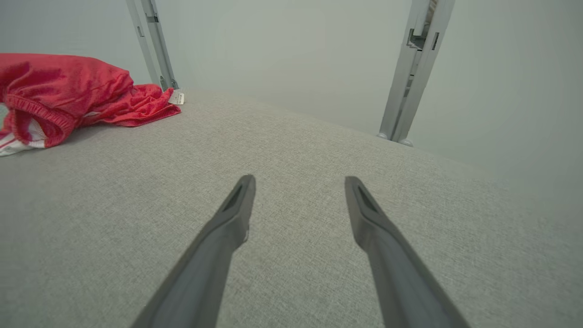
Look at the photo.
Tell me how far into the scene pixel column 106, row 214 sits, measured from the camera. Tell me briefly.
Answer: Pixel column 106, row 214 is at a depth of 22.0 cm.
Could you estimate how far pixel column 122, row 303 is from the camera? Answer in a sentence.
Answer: Judging by eye, pixel column 122, row 303 is 15.7 cm from the camera.
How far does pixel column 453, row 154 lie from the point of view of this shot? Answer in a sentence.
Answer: In camera coordinates, pixel column 453, row 154 has a depth of 56.1 cm.
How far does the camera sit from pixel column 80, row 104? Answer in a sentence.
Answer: The camera is separated from pixel column 80, row 104 by 32.1 cm.
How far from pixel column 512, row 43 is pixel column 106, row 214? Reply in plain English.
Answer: Straight-line distance, pixel column 106, row 214 to pixel column 512, row 43: 69.9 cm.
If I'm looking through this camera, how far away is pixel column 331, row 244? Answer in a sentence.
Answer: Pixel column 331, row 244 has a depth from the camera of 18.8 cm.
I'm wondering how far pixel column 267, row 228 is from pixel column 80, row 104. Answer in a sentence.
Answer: In the real scene, pixel column 80, row 104 and pixel column 267, row 228 are separated by 34.8 cm, point to point.
